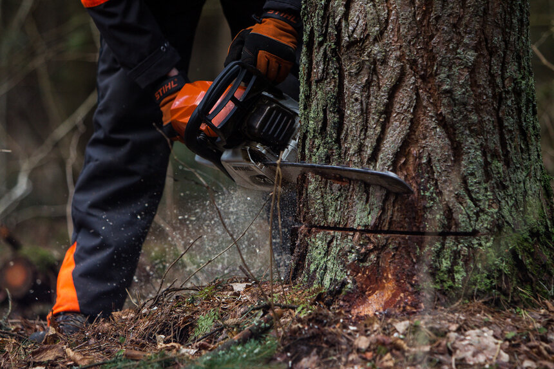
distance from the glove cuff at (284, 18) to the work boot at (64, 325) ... 3.2 feet
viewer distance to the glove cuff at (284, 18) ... 4.8 feet
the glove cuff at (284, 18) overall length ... 0.3 feet
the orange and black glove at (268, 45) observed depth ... 4.7 feet
